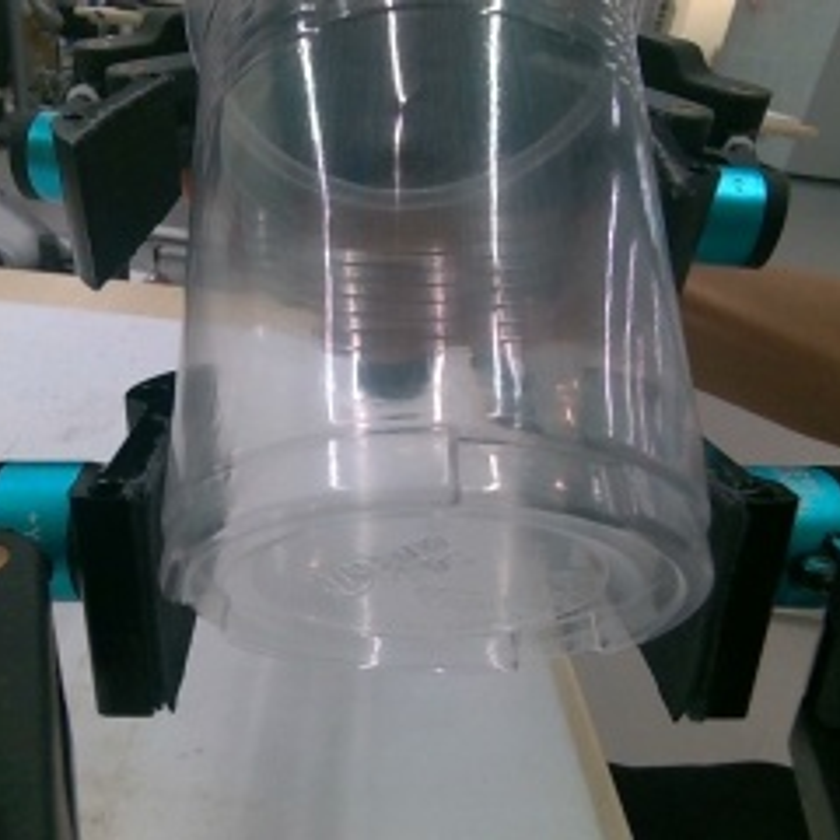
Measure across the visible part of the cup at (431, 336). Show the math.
Real size: about 5.5 cm
Edge pixels: (183, 336), (680, 336)
Size in the image = 680 - 183 = 497 px
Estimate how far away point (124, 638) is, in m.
0.086
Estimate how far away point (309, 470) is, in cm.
7.2
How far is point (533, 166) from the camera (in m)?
0.082
